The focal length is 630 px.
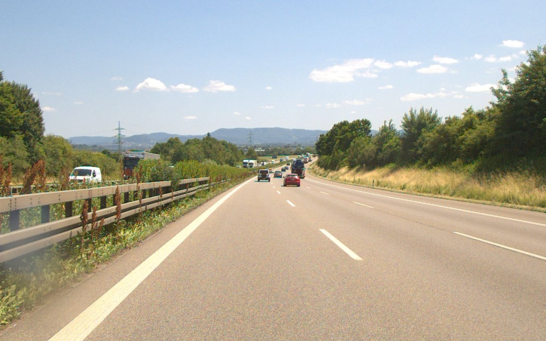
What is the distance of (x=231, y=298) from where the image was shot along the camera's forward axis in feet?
25.2

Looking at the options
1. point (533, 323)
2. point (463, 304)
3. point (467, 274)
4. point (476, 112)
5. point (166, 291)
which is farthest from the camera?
point (476, 112)

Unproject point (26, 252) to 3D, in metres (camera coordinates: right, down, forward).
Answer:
(-3.12, 0.99, 7.90)

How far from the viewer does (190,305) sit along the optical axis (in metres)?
7.25

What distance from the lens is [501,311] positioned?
720cm

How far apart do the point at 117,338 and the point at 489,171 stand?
47131 millimetres

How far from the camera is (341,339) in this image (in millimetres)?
5848

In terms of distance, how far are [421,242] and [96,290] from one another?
337 inches

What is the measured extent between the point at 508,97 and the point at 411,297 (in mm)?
43345

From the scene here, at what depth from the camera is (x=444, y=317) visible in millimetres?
6877

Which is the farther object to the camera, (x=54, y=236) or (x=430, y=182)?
(x=430, y=182)

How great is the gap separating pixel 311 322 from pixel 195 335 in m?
1.31

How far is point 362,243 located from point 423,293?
5.76 meters

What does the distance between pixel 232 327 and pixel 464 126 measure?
59520mm

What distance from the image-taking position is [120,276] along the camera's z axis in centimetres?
918

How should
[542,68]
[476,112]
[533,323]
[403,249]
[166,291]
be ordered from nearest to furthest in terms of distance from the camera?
1. [533,323]
2. [166,291]
3. [403,249]
4. [542,68]
5. [476,112]

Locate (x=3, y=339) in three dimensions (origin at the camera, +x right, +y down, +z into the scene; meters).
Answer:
(-2.44, 1.46, 5.63)

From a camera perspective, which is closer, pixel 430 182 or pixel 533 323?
pixel 533 323

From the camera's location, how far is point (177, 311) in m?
6.90

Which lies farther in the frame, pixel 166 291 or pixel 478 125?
pixel 478 125

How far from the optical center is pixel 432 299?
25.7 ft

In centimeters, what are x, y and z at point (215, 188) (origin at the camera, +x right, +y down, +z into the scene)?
(-368, 112, 3955)

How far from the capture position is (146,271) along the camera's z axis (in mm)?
9604
